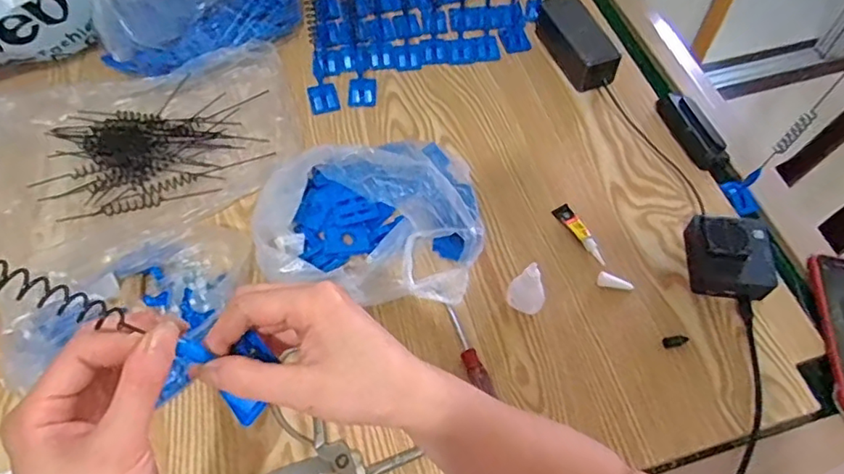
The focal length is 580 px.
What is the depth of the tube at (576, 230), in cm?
60.8
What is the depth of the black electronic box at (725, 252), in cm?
57.5
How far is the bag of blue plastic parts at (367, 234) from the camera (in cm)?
57.6
